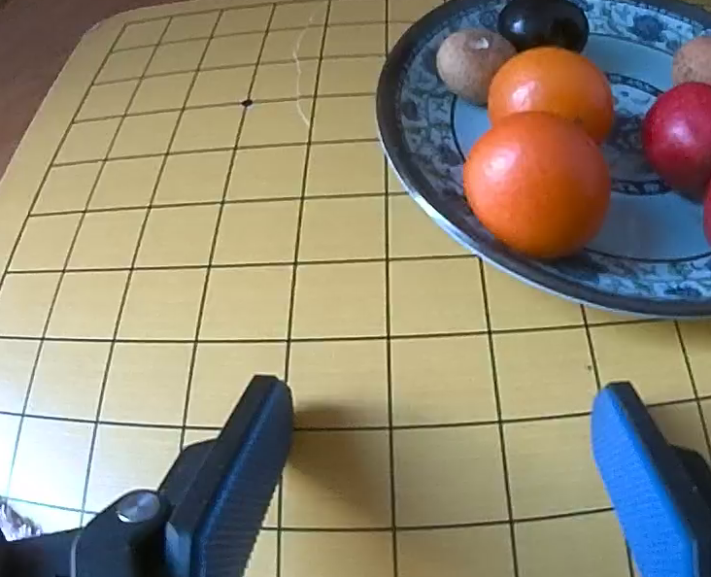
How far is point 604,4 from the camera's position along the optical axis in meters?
0.194

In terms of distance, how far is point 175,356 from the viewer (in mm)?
142

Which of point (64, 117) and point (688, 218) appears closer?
point (688, 218)

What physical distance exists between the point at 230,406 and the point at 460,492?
0.055m

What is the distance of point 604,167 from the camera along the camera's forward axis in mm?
124

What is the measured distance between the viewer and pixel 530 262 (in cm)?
13.0

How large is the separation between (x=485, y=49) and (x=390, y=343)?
8.9cm

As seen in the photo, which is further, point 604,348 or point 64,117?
point 64,117

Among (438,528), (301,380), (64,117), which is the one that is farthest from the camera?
(64,117)

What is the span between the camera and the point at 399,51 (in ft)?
0.576

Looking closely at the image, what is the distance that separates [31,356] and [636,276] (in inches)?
6.27

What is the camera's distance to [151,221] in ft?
0.552

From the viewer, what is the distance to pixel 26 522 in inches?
4.73

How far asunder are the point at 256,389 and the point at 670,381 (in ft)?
0.302

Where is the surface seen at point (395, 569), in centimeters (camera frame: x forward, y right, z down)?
(11.0, 0.6, 5.6)

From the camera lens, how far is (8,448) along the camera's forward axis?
13.2 centimetres

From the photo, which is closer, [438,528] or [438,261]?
[438,528]

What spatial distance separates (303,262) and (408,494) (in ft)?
0.214

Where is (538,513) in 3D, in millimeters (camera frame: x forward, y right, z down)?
(112, 36, 47)

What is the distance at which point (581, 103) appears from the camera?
136 mm

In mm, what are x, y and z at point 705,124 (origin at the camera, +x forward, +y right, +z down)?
(127, 88, -41)

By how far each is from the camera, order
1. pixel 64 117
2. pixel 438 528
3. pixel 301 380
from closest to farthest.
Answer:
pixel 438 528, pixel 301 380, pixel 64 117

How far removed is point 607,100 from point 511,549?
0.367 ft
